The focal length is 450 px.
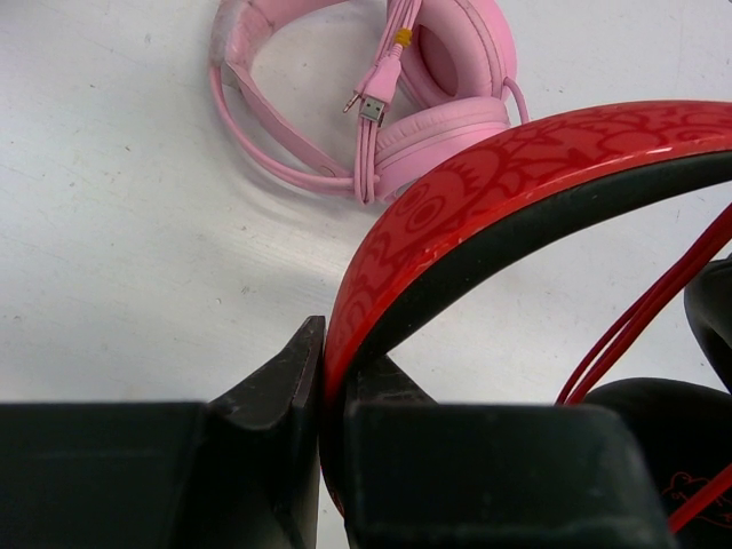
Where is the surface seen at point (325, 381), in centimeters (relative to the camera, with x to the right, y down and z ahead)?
(-0.7, 2.3, 9.9)

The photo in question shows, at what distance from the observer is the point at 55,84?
0.982 ft

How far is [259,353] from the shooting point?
33.0 centimetres

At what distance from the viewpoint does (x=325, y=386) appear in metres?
0.098

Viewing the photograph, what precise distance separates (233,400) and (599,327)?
0.427 m

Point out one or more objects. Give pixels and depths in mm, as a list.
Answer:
- headphones (514, 173): 80 mm

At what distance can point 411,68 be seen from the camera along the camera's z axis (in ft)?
1.131

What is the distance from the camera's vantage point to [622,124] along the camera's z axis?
0.078 metres

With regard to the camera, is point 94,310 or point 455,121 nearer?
point 455,121

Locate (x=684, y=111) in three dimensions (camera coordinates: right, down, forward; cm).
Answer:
(5.7, -2.9, 7.8)

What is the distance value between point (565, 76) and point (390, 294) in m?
0.440

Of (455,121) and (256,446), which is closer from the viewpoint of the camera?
(256,446)

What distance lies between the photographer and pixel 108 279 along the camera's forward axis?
0.303 metres

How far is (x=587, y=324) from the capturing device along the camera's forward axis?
419 mm

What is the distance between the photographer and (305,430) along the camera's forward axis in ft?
0.257

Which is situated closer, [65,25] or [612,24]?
[65,25]

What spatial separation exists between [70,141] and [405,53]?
24.6 centimetres

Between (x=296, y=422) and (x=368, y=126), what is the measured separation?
244 mm
